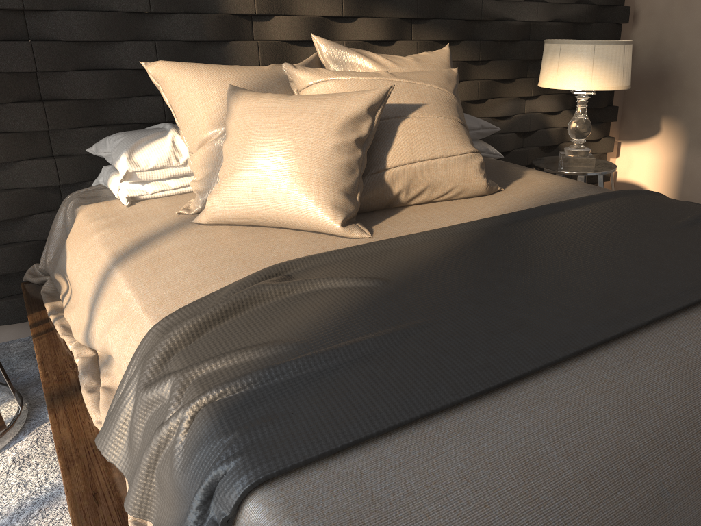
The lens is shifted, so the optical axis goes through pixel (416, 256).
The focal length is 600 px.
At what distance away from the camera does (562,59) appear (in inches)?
115

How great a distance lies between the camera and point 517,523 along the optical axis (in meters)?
0.79

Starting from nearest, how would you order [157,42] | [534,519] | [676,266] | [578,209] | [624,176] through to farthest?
[534,519], [676,266], [578,209], [157,42], [624,176]

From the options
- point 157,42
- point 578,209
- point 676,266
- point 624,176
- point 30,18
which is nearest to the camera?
point 676,266

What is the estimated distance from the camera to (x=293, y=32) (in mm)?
2542

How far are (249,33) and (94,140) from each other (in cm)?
75

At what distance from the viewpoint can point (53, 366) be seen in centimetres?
166

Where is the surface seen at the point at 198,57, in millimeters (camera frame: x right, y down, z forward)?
(-862, -791, 2386)

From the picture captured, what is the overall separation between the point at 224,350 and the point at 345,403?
0.96 ft

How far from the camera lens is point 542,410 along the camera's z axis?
941 millimetres

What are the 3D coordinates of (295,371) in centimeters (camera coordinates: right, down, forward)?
(-20, 19, 98)

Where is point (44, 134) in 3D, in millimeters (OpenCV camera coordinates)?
(-1342, -442, 2173)

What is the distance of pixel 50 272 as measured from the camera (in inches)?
81.0

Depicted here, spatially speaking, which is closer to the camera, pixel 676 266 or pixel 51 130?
pixel 676 266

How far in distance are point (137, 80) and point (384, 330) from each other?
1745 mm

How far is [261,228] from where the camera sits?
168 cm

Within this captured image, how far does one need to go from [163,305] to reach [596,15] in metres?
3.19

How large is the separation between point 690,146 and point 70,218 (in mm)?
3361

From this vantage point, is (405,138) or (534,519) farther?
(405,138)

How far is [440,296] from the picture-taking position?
1.22 meters

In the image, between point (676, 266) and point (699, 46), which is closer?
point (676, 266)

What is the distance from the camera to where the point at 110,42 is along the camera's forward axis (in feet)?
7.21

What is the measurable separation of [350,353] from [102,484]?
64 cm
